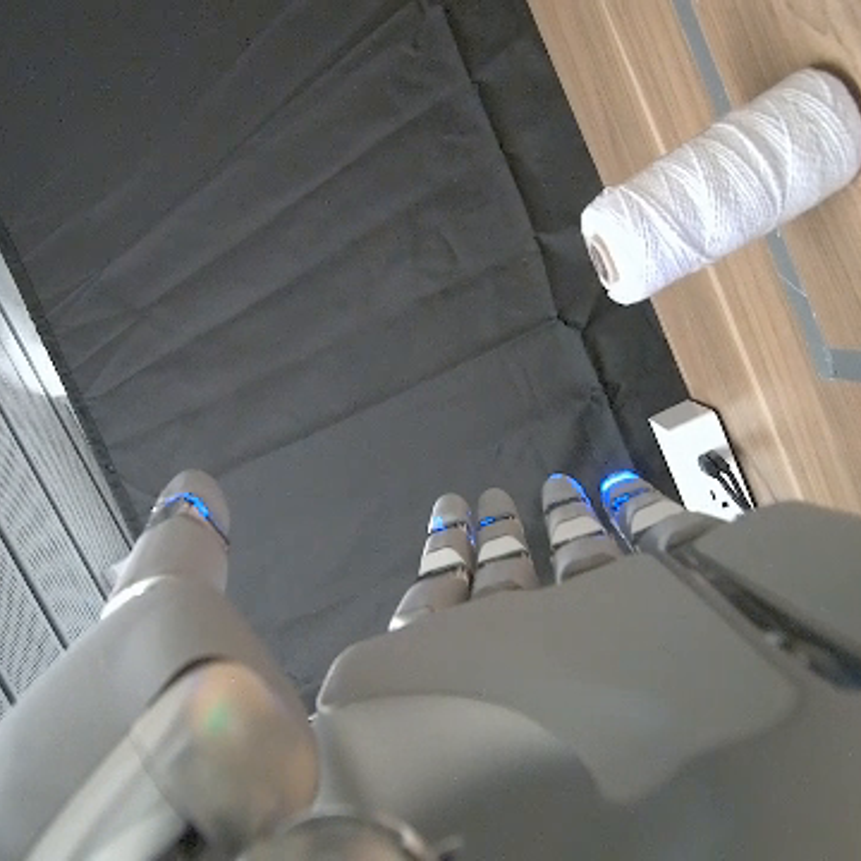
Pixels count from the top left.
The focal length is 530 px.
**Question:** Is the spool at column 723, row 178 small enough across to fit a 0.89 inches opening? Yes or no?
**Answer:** No

